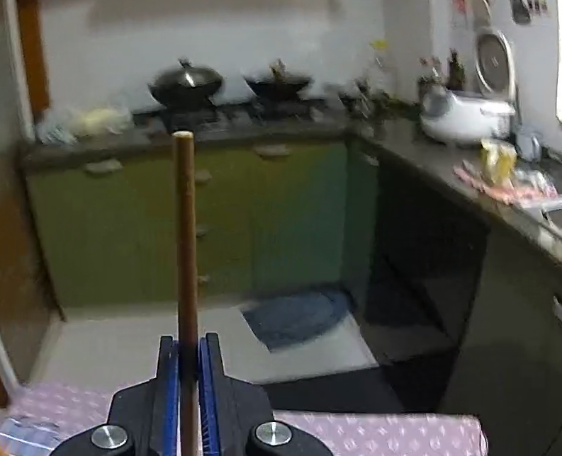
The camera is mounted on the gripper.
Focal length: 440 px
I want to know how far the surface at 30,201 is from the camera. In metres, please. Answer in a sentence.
The surface at 30,201 lies at roughly 1.54 m from the camera.
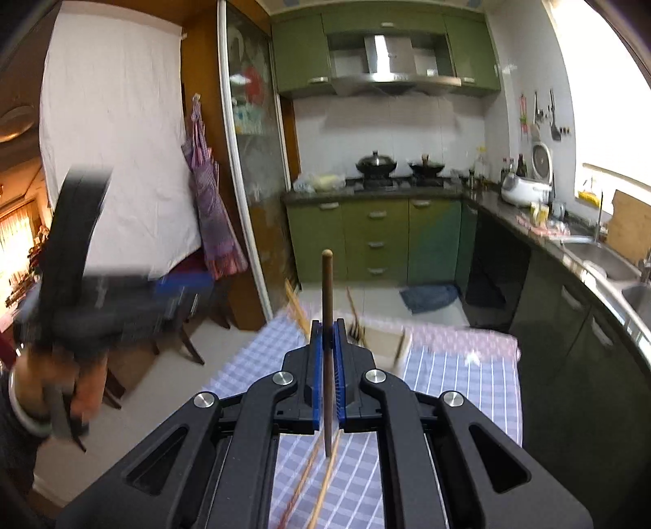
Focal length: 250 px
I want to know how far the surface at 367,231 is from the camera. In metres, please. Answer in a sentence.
The surface at 367,231 lies at roughly 1.79 m from the camera.
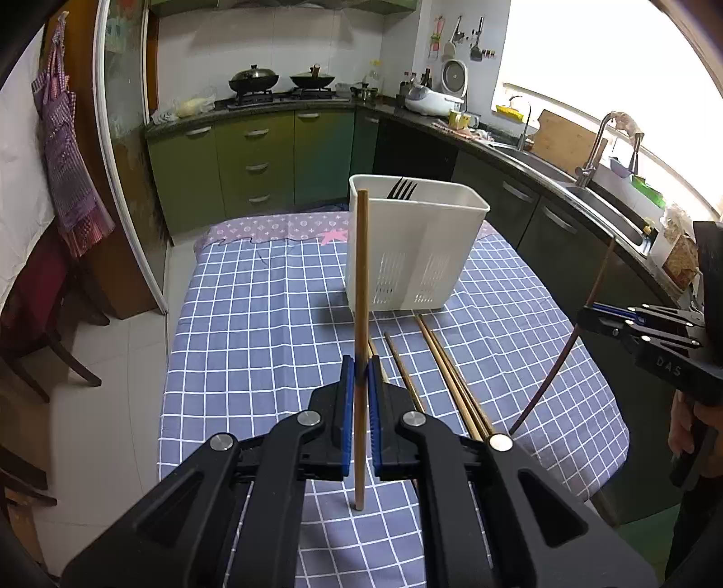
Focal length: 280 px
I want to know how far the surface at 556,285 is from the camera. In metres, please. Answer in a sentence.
The surface at 556,285 lies at roughly 0.76 m from the camera.
